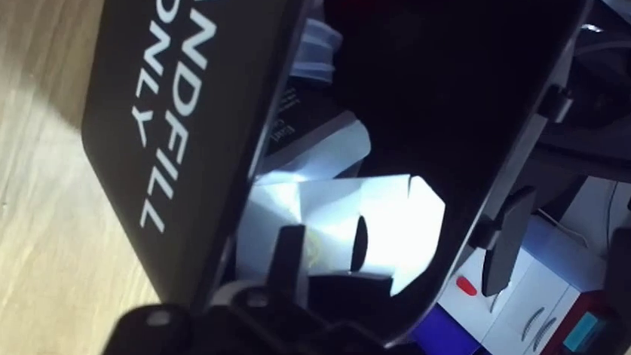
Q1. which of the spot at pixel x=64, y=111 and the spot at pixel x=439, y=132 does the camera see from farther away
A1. the spot at pixel x=64, y=111

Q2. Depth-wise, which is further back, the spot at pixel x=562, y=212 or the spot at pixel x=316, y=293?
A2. the spot at pixel x=562, y=212

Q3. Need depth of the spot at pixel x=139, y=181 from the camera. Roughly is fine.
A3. 209 millimeters

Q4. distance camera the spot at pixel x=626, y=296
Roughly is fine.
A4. 143 millimeters

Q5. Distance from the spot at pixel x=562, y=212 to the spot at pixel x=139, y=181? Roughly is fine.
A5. 2582 millimeters

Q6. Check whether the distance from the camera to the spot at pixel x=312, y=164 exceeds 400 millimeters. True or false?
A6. false

